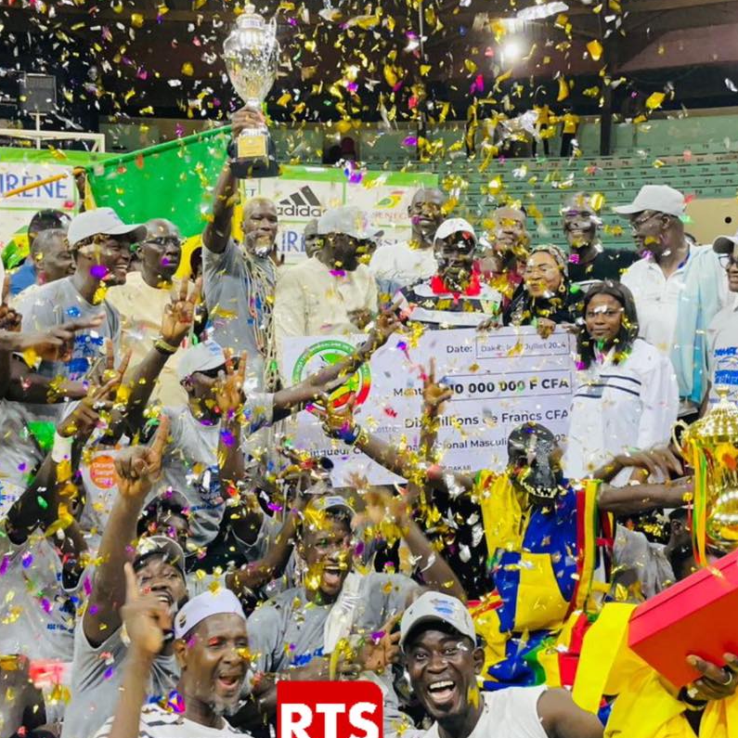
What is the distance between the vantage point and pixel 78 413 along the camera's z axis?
3.21 metres

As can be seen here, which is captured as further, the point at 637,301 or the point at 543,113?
the point at 543,113

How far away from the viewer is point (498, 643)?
3.47m

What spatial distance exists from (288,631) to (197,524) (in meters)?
0.45

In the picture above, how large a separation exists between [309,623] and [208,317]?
3.79 feet

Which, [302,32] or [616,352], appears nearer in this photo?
[616,352]

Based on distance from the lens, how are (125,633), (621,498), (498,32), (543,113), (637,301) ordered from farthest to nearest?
1. (543,113)
2. (498,32)
3. (637,301)
4. (621,498)
5. (125,633)

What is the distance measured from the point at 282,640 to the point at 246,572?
11.0 inches

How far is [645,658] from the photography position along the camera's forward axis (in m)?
1.93

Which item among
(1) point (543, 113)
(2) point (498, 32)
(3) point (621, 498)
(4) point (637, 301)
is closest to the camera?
(3) point (621, 498)

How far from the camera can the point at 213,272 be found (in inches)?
155

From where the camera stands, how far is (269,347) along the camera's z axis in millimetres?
4213

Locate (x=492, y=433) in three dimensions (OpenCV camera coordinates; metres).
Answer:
(0.41, 0.22, 3.86)

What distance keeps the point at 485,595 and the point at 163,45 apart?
37.2 ft

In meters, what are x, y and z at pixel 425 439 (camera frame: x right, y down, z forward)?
(0.19, 0.23, 3.83)

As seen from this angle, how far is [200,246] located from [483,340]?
1160mm

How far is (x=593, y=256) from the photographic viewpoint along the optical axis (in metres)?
4.94

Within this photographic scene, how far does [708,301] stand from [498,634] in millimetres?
1711

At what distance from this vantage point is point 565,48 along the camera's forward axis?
49.2 ft

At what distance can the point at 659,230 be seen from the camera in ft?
15.5

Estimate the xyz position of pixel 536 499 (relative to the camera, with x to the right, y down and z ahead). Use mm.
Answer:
(518, 406, 3605)

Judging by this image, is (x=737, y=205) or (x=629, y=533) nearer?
(x=629, y=533)

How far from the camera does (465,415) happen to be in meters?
3.87
